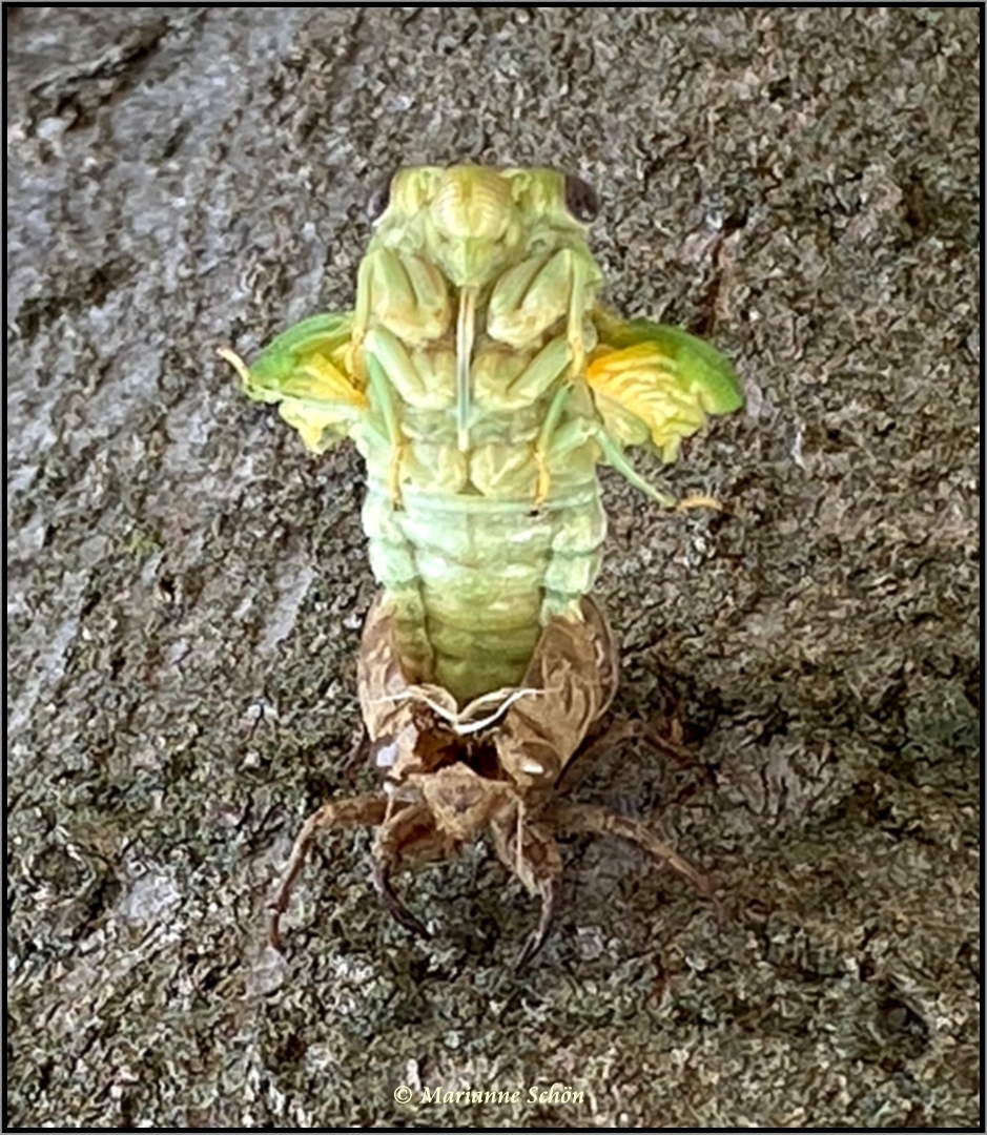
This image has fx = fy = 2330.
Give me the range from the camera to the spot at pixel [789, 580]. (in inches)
7.3 in.
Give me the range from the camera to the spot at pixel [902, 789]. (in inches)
6.5 in.
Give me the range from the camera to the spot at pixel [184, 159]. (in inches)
8.5 in.
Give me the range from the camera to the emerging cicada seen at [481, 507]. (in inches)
6.1 in.
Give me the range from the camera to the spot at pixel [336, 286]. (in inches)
8.2 in.
